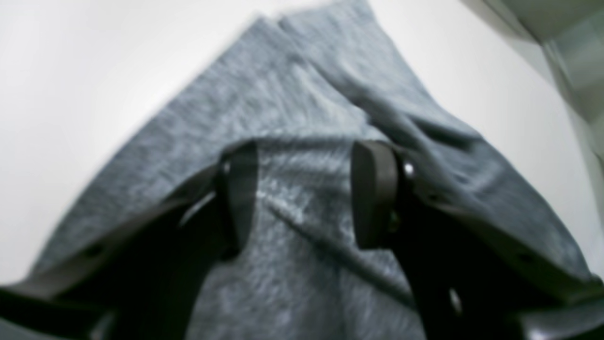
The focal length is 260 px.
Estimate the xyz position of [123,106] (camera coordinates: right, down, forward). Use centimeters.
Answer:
(-8.0, -2.9, 11.1)

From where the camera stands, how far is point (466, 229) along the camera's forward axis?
2.48 inches

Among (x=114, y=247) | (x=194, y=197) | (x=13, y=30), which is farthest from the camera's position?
(x=13, y=30)

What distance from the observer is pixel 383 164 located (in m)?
0.086

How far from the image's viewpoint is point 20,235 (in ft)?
0.277

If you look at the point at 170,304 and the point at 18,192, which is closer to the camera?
the point at 170,304

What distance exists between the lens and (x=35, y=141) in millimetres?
93

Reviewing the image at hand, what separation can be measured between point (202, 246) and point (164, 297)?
19 mm

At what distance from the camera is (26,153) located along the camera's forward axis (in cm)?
9.1

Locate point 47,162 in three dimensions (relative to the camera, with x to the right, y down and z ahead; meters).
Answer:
(-0.096, -0.004, 0.093)

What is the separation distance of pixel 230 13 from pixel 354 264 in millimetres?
161

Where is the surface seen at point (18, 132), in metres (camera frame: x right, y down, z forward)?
(-0.105, -0.015, 0.092)

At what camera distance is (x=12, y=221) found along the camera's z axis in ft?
0.276

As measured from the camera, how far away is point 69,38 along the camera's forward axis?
0.109 meters

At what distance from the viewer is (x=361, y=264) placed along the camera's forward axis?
13.7cm

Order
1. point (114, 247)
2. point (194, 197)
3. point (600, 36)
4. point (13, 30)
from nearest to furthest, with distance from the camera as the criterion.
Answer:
point (114, 247) < point (194, 197) < point (13, 30) < point (600, 36)

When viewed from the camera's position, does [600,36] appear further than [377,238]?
Yes

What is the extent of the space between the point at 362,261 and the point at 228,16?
15.9 centimetres

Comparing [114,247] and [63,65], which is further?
[63,65]

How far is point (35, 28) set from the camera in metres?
0.104

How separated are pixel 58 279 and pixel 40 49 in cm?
11.1

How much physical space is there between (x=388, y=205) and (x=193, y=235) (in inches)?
2.42
